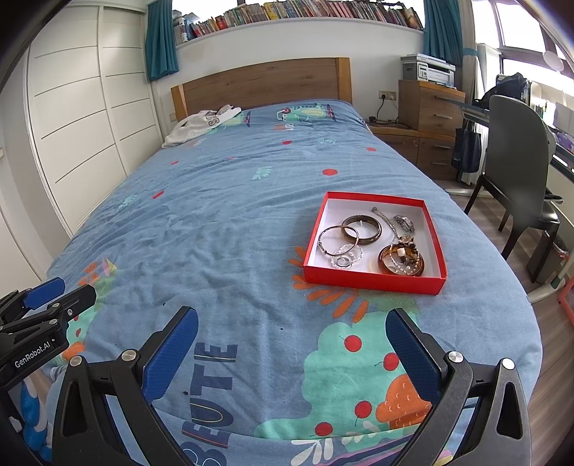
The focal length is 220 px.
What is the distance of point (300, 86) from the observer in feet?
4.800

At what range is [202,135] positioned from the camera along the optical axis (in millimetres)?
1273

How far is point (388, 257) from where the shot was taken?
32.6cm

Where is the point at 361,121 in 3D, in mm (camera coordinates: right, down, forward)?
(458, -814, 1253)

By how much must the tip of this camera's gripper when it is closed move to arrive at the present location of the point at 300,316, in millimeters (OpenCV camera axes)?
(9, 56, 146)

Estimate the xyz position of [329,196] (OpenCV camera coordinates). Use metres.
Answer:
(0.075, -0.096, 0.438)

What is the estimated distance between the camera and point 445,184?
1.501 m

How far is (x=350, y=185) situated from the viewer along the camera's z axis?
51.3cm

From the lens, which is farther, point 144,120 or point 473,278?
point 144,120

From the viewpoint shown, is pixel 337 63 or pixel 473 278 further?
pixel 337 63

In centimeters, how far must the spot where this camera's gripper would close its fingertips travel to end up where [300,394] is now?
14.7

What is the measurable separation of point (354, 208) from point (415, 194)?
0.577 feet

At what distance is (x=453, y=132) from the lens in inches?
50.40

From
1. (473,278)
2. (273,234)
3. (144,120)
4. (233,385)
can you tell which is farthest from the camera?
(144,120)

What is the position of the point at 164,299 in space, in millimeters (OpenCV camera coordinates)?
(-211, 91, 313)

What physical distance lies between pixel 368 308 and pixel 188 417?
27.1cm

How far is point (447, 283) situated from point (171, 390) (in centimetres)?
41.4

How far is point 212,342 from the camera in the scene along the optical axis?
10.10 inches

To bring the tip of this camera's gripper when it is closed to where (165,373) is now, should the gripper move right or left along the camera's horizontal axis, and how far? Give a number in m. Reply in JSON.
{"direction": "left", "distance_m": 0.053}

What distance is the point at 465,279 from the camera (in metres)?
0.267

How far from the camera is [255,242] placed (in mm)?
387

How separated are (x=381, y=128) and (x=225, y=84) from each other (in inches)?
51.81

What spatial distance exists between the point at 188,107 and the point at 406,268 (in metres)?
2.098

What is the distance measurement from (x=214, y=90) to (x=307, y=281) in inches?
75.73

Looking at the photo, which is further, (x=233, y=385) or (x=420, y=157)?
(x=420, y=157)

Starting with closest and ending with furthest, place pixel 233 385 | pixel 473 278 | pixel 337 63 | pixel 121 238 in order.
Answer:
pixel 233 385
pixel 473 278
pixel 121 238
pixel 337 63

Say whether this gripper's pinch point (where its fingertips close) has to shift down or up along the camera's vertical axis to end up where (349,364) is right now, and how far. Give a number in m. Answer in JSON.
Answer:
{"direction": "down", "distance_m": 0.098}
